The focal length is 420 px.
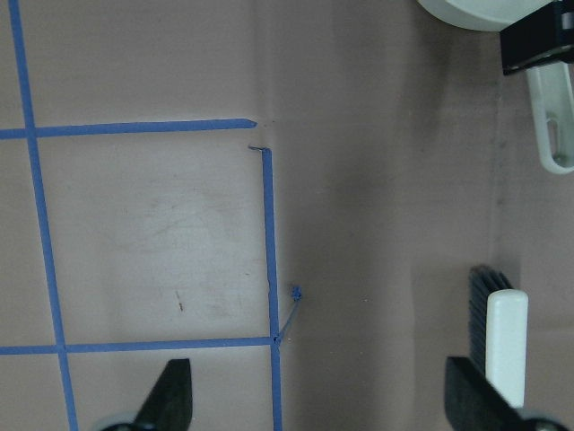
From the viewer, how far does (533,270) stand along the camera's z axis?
456mm

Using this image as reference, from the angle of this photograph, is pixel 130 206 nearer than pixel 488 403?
No

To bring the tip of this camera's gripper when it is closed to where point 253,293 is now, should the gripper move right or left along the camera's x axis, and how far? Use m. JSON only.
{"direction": "left", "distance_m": 0.052}

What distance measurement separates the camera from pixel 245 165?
43.6 cm

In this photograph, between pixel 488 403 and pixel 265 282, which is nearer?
pixel 488 403

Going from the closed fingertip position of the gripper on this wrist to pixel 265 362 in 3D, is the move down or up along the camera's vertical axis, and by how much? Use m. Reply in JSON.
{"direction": "down", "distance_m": 0.107}

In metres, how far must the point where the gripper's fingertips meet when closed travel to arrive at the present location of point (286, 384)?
0.346

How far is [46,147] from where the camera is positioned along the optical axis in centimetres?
43.1

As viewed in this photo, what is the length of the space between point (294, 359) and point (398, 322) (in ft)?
0.409

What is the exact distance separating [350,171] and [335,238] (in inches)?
2.90

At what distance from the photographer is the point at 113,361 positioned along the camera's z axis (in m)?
0.473

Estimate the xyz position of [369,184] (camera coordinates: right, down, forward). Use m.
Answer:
(0.084, -0.035, 0.440)

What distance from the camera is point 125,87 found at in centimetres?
42.1

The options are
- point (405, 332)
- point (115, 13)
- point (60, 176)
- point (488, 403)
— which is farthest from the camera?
point (405, 332)

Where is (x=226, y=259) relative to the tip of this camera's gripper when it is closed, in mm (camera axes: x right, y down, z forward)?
(-81, -11, 293)

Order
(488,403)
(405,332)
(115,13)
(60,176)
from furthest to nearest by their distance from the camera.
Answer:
(405,332), (60,176), (115,13), (488,403)

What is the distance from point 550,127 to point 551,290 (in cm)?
18.2

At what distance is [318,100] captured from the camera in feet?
1.393

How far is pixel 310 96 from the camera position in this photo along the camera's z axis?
424 mm

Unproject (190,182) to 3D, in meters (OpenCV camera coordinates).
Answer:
(-0.104, -0.036, 0.439)

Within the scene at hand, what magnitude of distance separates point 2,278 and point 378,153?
16.94 inches

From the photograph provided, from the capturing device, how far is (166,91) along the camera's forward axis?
422 millimetres

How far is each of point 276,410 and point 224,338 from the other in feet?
0.353

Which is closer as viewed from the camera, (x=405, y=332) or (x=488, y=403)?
(x=488, y=403)

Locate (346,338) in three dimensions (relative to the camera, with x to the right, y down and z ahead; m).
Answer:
(0.065, 0.136, 0.469)

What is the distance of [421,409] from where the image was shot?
0.484m

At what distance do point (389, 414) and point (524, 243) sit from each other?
0.246 m
